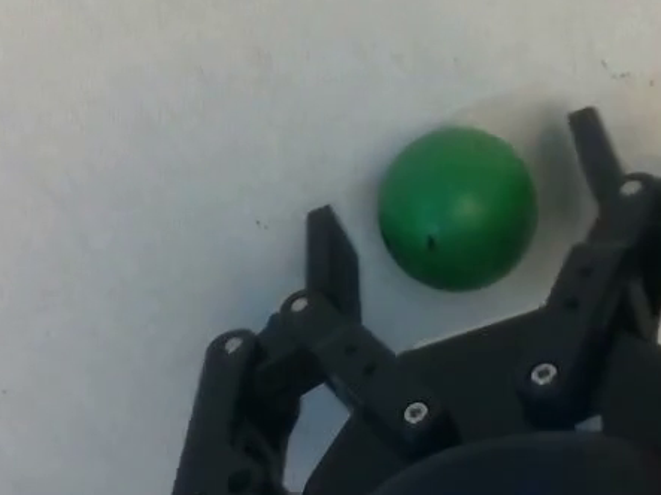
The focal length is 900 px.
need width of the ball @ (455, 207)
Measure in centimetres. Round it. 4 centimetres
